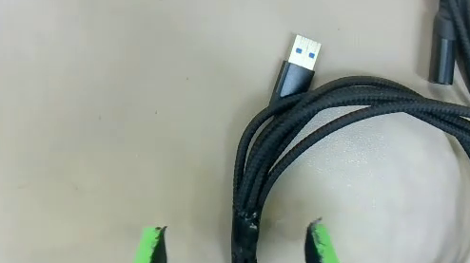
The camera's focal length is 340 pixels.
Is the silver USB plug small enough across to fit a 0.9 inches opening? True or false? True
